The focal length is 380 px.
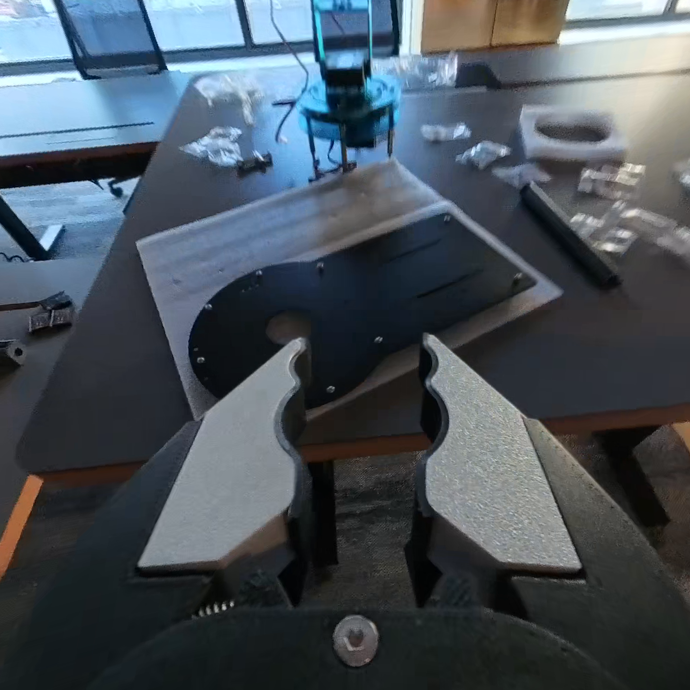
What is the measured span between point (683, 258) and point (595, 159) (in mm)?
189

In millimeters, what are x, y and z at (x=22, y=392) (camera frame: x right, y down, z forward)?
(-610, 98, 764)

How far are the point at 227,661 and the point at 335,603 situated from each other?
1241 mm

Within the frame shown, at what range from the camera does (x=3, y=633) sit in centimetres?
109.6

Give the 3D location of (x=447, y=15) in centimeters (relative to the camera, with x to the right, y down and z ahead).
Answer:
(67.5, -208.5, 259.5)

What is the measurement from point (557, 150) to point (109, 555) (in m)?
0.570

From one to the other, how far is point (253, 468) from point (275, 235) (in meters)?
0.359

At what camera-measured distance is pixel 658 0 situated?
10.145 ft

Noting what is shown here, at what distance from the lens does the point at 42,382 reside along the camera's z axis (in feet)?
2.547

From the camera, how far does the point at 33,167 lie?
5.166ft

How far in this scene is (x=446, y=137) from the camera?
0.529 meters

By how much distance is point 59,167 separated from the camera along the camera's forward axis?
1.579 metres

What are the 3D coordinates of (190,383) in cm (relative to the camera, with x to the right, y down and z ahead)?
(-11.5, 3.2, 29.5)

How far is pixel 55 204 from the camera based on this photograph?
2.641 meters

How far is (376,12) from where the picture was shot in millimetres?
2153

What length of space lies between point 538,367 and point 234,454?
0.861ft

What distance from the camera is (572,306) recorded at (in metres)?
0.317

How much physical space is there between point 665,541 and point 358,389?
53.92 inches
